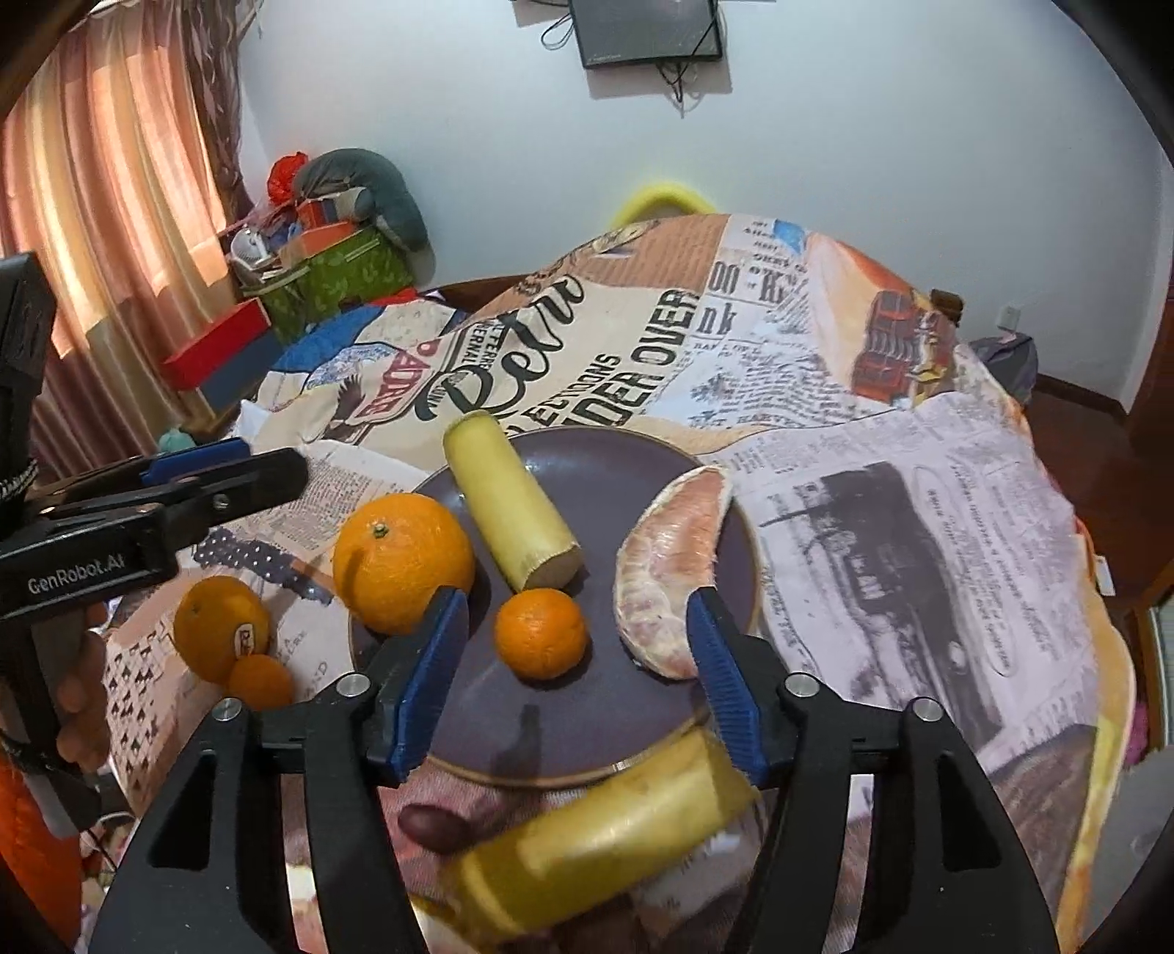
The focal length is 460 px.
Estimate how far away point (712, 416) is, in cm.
30.3
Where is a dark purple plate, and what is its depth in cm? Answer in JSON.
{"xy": [632, 470], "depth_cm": 24.0}
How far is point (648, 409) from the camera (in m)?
0.314
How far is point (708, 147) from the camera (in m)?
0.998
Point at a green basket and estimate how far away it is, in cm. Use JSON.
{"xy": [331, 282], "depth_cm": 123.3}
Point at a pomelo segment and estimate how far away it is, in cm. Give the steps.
Position in the image: (671, 578)
Endpoints: (616, 557), (715, 576)
Span in pixels = sqrt((715 - 616)**2 + (576 - 557)**2) = 101 px
True span ~ 4.2 cm
Distance from the camera = focal length * true span / span in pixels = 460 * 4.2 / 101 = 19.1 cm
